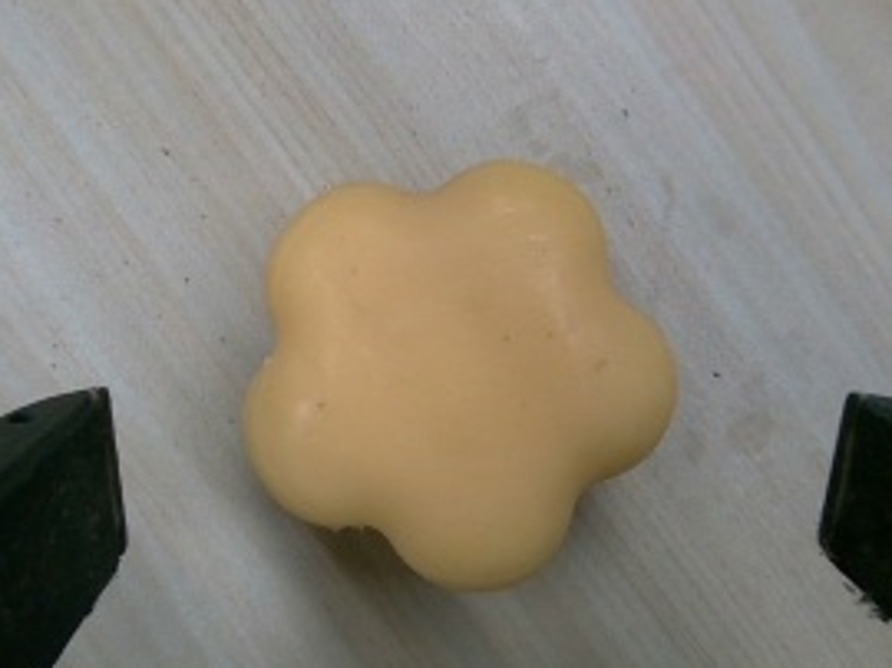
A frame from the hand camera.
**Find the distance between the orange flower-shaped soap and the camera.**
About 10.0 centimetres

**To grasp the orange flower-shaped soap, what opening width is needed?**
About 5.8 centimetres

